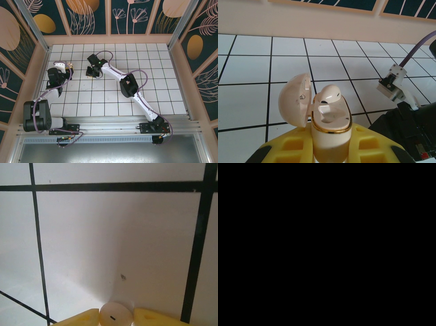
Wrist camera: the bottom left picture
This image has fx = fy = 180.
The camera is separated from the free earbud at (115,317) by 89 millimetres.
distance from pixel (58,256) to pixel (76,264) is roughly 15 millimetres
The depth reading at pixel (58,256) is 116 millimetres.
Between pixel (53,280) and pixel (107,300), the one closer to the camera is pixel (107,300).
